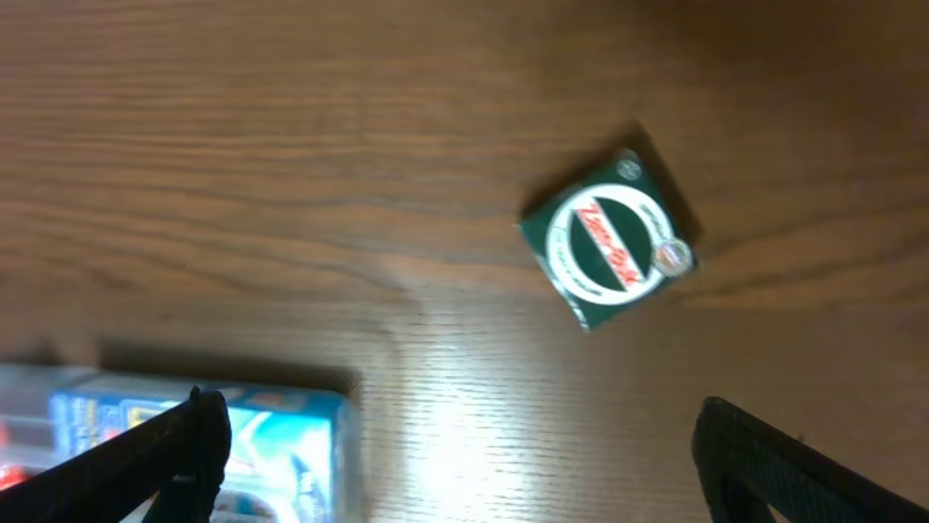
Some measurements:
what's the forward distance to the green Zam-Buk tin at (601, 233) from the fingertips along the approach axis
13.1cm
